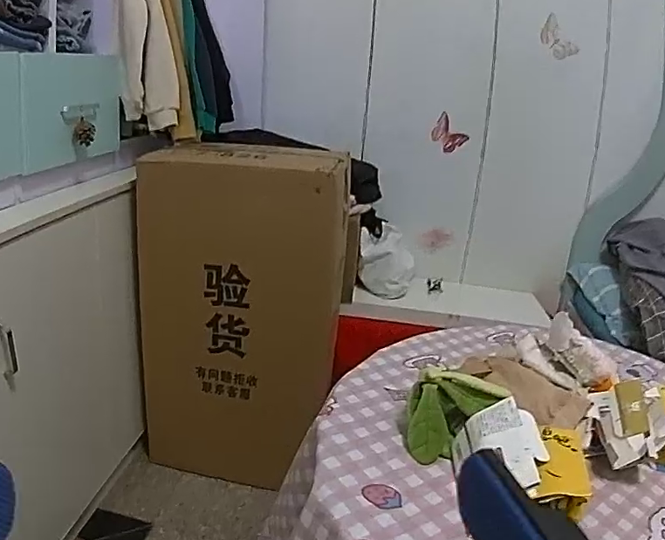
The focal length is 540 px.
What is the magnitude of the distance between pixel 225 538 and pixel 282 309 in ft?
1.813

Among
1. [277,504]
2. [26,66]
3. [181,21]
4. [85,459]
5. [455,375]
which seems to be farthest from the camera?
[181,21]

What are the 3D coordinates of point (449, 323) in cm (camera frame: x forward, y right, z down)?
(153.6, 34.2, 15.0)

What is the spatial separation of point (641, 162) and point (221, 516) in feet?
5.530

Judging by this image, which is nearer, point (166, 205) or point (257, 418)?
point (166, 205)

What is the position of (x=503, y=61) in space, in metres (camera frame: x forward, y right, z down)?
(1.572, 0.567, -0.662)

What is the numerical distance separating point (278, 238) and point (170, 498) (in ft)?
2.311

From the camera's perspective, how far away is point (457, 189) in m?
1.720

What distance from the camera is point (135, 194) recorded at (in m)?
1.137

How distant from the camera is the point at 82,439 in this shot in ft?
3.298

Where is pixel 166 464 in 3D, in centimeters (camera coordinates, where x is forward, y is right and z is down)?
(132.2, -43.5, 52.2)

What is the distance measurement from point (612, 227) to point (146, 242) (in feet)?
4.816

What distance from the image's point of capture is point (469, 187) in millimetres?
1711

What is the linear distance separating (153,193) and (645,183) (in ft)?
5.101

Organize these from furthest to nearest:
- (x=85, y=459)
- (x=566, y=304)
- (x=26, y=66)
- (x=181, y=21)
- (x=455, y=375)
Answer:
(x=566, y=304) > (x=181, y=21) > (x=85, y=459) > (x=26, y=66) > (x=455, y=375)

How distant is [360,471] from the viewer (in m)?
0.398

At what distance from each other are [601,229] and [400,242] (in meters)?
0.718

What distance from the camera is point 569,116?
5.243 feet

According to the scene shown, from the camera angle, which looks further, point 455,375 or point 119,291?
point 119,291

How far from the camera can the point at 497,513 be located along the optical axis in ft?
0.302

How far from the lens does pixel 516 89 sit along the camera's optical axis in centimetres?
159.4

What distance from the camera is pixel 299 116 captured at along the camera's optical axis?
169.0 cm

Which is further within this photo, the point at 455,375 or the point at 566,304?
the point at 566,304
